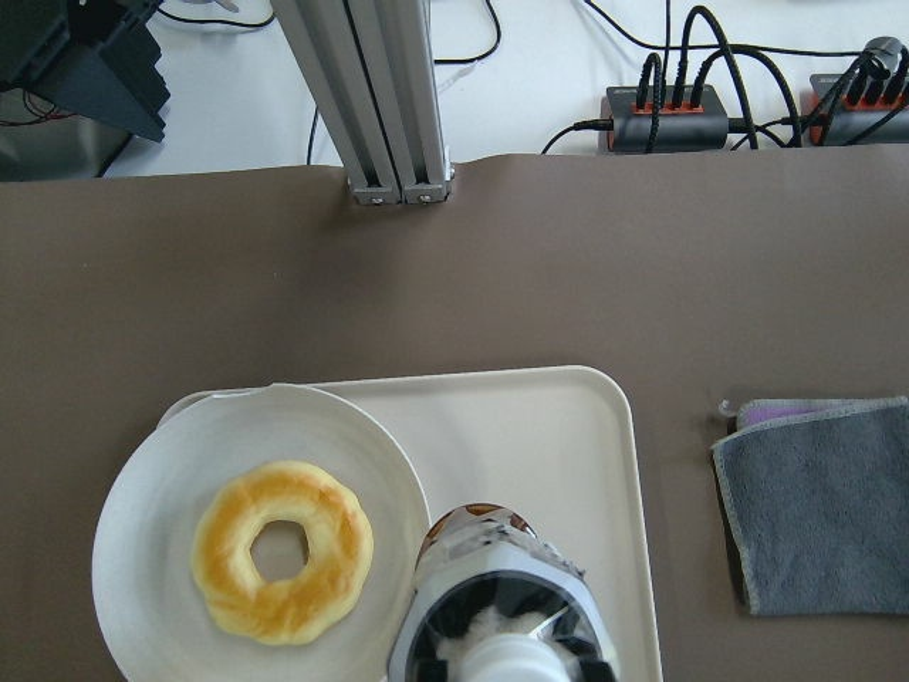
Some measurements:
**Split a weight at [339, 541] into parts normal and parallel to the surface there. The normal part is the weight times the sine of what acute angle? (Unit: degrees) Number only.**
82

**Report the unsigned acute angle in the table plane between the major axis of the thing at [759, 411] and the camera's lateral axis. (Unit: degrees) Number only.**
11

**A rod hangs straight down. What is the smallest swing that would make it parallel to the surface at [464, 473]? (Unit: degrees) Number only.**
89

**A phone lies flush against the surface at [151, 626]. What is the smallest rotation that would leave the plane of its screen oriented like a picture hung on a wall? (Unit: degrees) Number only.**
43

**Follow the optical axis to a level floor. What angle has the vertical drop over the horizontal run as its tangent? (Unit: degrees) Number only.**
78

